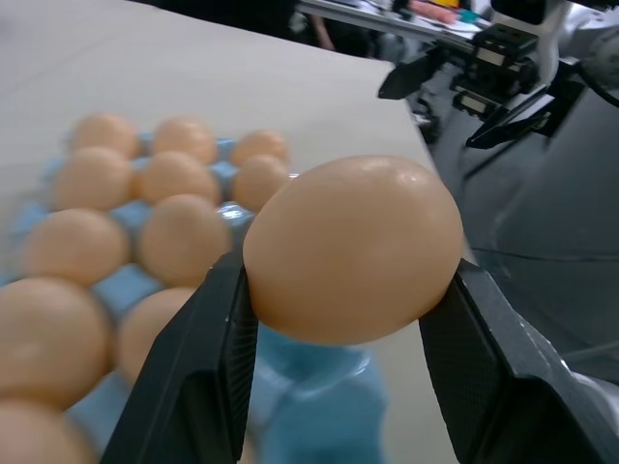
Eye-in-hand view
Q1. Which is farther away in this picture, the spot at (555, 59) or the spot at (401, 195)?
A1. spot at (555, 59)

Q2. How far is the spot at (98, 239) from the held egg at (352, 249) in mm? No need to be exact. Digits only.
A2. 136

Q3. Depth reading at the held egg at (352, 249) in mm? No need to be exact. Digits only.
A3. 74

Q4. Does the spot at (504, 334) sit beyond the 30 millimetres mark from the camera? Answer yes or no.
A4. yes

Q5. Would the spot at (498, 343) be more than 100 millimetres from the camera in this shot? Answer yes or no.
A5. no

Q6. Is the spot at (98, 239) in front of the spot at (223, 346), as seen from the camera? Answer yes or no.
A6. no

